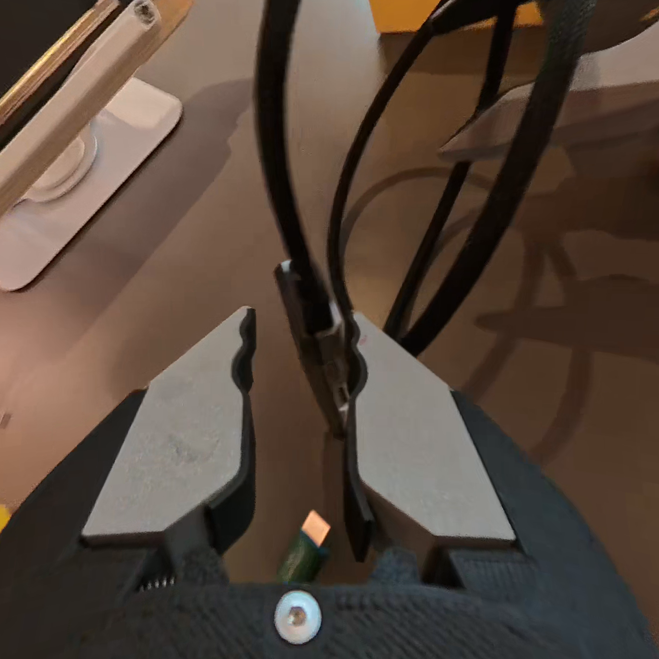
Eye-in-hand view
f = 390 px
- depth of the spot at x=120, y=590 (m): 0.052
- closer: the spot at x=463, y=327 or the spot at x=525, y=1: spot at x=525, y=1
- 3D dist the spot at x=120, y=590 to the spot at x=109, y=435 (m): 0.034
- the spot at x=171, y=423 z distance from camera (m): 0.081
